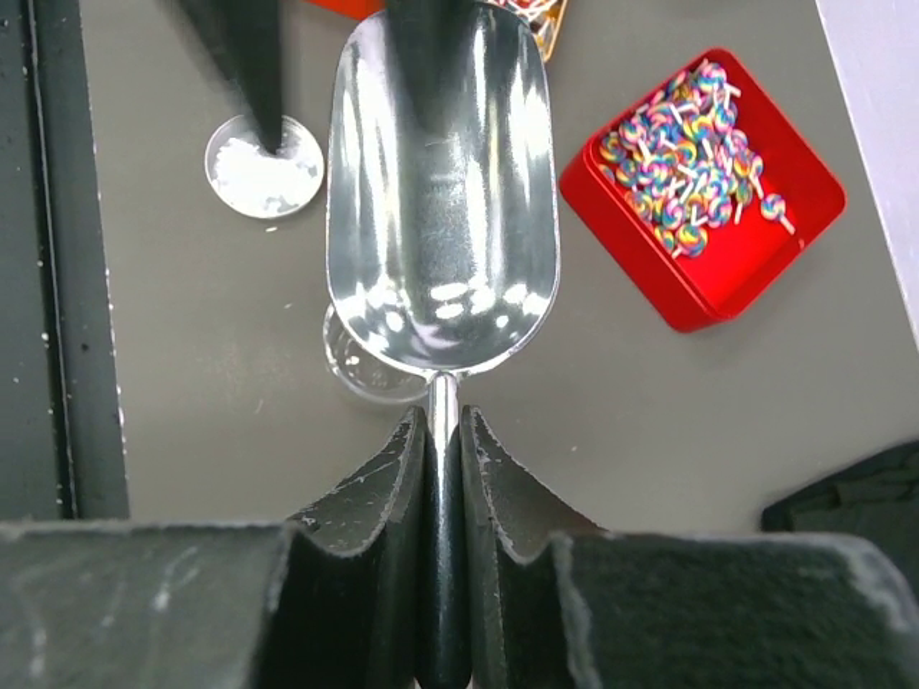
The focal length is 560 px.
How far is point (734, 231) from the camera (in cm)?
52.0
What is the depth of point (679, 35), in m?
0.548
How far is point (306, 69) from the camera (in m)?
0.460
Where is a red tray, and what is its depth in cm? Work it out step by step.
Pixel: (621, 244)
Edges: (632, 106), (775, 279)
Apparent span = √((775 - 632)² + (279 - 106)²) = 224 px
Physical span ≈ 19.3 cm
Depth = focal length × physical span / apparent span = 560 × 19.3 / 224 = 48.2 cm
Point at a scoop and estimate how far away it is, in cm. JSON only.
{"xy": [442, 187], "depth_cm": 13.3}
